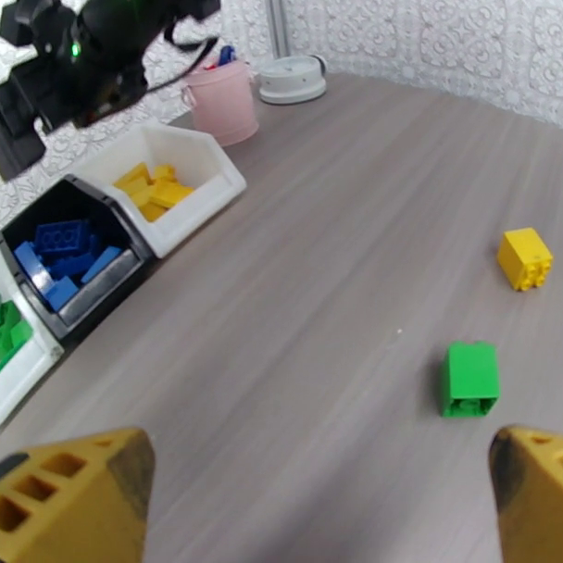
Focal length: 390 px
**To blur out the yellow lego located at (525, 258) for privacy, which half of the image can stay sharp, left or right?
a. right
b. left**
b

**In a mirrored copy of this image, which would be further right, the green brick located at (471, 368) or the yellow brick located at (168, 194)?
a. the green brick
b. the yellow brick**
b

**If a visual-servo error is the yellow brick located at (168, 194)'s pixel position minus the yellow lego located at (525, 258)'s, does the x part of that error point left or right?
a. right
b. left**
b

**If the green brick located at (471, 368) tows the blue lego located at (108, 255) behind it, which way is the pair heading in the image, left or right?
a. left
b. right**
b

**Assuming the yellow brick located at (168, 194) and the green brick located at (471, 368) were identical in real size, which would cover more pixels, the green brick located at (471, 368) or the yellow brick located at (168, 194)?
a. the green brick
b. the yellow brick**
a

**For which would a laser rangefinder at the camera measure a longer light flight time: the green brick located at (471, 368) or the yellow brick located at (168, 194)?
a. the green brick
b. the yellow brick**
b

